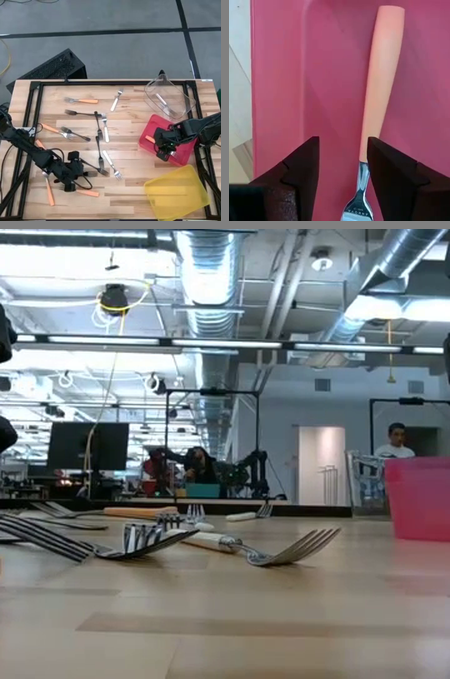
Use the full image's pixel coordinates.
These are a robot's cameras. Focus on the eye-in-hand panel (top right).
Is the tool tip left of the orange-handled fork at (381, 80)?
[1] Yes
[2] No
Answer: 1
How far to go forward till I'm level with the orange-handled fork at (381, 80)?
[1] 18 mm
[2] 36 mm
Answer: 2
